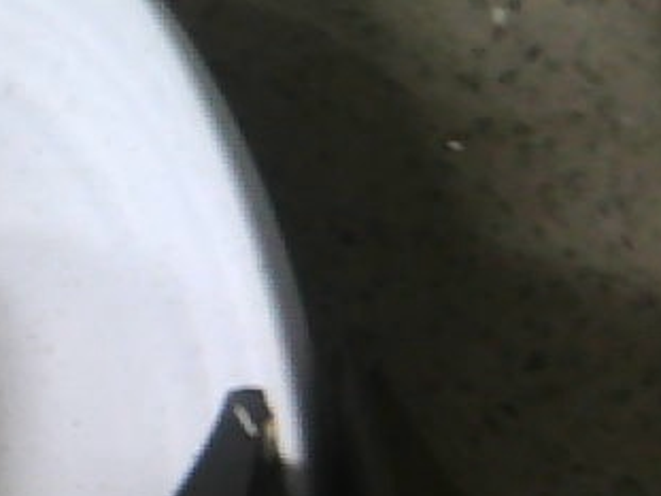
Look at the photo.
Say the depth of the point at 345,235. About 16.3 centimetres from the camera.
Tell me the distance from the viewpoint to the point at 134,35. I'd estimate 13.8 centimetres.
From the camera, how far is the point at 566,467? 14.7 centimetres, roughly.
What's the z-distance of the point at 81,128 from the camera? About 15.4 centimetres.
What's the distance to the point at 151,465 from the camera position? 14.4 centimetres.
Tell me the distance between the point at 90,171 and the point at 566,467. The distance is about 7.9 centimetres.
how far away is the point at 117,192 from the camera in this shot 15.0 centimetres from the camera.
What's the depth of the point at 90,171 in this frame? Estimated at 15.3 centimetres.
